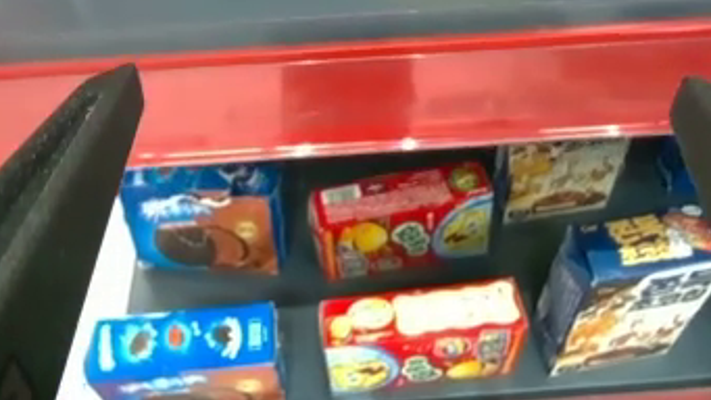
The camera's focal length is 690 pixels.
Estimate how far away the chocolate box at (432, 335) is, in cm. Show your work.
True size: about 14.1 cm
Endpoints: (325, 349), (526, 324)
Size in the image = sqrt((526 - 325)^2 + (349 - 324)^2) = 203 px
Distance = focal length * true size / size in the image = 690 * 14.1 / 203 = 47.9 cm
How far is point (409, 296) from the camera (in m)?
0.49
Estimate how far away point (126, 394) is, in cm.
47.4
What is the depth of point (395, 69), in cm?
22.3
